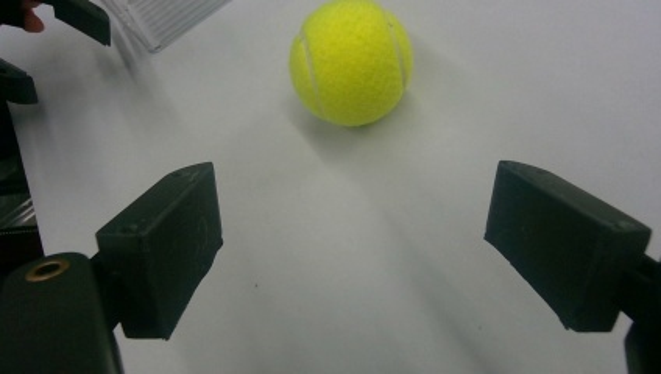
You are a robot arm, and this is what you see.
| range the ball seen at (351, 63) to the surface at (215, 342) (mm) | 157 |
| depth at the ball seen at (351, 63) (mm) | 158 |
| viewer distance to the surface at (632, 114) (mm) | 174 |
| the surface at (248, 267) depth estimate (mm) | 190 |
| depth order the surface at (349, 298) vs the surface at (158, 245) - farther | surface at (349, 298) |
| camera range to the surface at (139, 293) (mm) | 68 |
